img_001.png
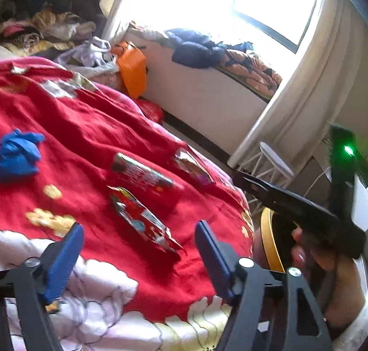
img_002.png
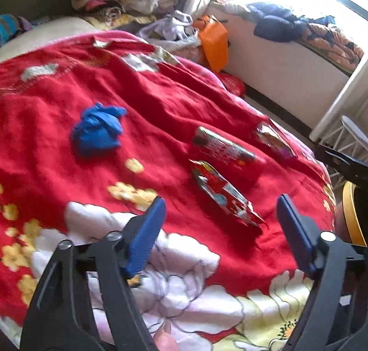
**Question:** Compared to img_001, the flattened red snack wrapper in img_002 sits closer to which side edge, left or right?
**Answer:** right

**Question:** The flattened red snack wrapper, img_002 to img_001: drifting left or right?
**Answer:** left

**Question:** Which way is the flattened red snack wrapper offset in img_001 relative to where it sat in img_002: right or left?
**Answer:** left

